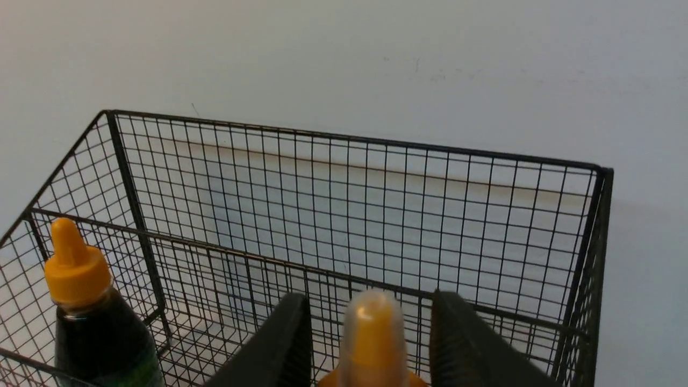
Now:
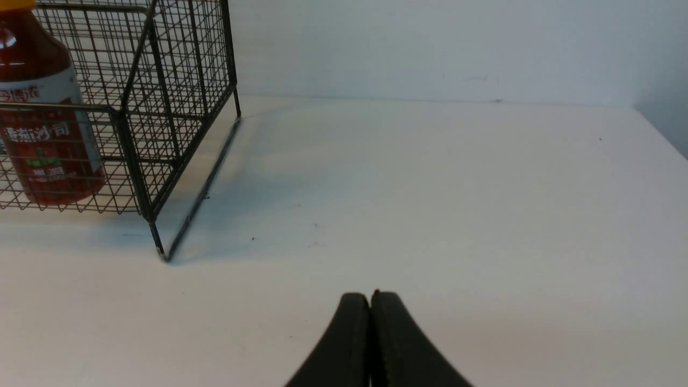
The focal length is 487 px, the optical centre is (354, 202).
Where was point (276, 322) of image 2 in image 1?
out of view
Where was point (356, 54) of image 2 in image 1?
out of view
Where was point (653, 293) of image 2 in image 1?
out of view
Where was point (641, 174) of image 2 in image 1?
out of view
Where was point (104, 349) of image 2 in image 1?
out of view
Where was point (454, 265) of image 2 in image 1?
out of view
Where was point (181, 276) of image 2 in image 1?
out of view
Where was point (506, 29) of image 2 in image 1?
out of view
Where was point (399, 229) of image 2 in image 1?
out of view
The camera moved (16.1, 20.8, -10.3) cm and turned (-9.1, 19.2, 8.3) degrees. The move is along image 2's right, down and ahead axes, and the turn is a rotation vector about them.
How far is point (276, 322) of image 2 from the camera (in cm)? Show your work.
In image 1: out of view, so can't triangulate
Depth by eye ≈ 31.6 cm
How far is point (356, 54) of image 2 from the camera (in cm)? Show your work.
In image 1: out of view, so can't triangulate
Depth by eye ≈ 55.2 cm
